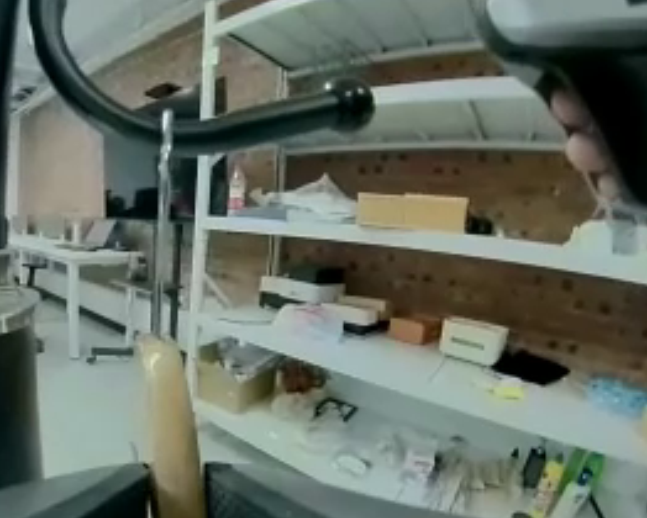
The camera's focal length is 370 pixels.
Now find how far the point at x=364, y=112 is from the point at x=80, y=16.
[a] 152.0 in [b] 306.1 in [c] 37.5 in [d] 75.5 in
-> a
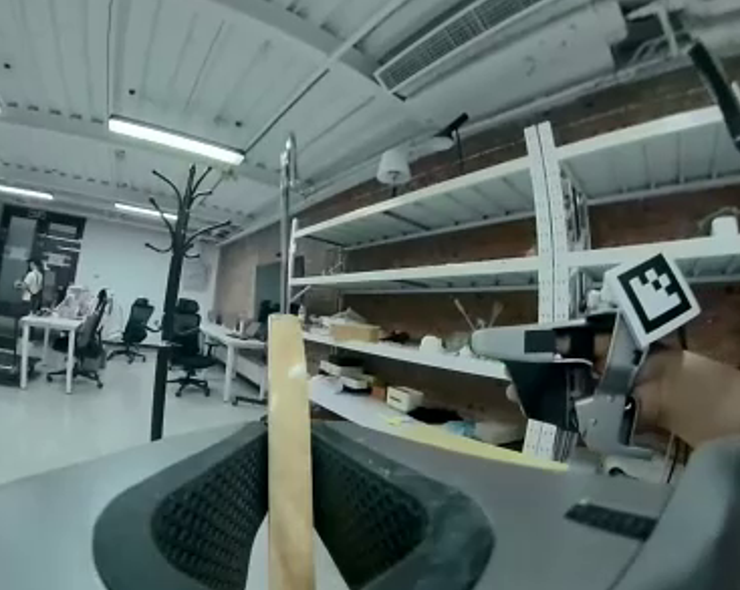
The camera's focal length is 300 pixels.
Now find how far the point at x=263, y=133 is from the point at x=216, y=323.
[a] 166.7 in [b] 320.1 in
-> a
